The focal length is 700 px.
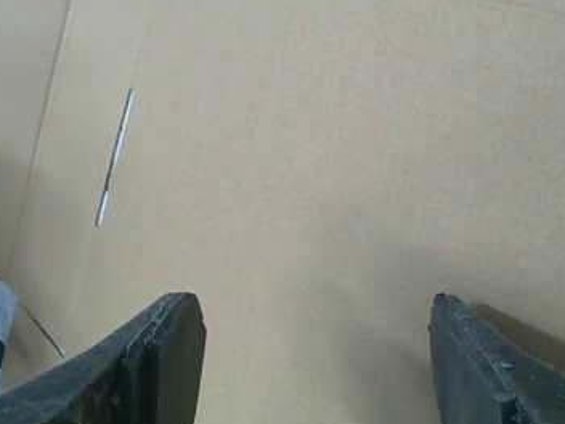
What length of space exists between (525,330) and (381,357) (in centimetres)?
4.1

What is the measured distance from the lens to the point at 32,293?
35.3 centimetres

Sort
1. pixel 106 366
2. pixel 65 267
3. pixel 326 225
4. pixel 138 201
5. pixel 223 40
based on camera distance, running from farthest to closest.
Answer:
pixel 65 267 > pixel 138 201 > pixel 223 40 > pixel 326 225 > pixel 106 366

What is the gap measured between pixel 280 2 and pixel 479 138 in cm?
9.1

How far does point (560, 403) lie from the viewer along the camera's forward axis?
83 millimetres

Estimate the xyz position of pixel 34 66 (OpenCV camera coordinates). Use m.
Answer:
(-0.123, -0.072, 0.358)

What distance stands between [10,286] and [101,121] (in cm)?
12.3

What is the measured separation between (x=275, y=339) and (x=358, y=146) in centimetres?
6.1

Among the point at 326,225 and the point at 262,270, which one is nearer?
the point at 326,225

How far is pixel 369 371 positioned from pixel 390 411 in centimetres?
1.1

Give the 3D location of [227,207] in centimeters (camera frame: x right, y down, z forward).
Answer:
(-1.7, -0.1, 22.7)

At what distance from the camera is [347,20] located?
0.190 metres

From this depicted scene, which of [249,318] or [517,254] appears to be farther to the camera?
[249,318]

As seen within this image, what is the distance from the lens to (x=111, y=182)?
0.296 meters

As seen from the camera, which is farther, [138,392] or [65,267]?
[65,267]

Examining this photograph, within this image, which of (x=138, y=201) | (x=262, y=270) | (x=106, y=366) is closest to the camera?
(x=106, y=366)

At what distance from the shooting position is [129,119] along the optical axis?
0.288 m

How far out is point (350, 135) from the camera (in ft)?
0.605

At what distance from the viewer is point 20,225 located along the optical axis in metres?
0.376

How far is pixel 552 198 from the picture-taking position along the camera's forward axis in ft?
0.447

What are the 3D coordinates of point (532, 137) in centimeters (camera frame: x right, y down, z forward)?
(5.2, -1.6, 14.1)

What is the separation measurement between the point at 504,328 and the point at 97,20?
0.815ft

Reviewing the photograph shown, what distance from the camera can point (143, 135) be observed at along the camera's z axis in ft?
0.909
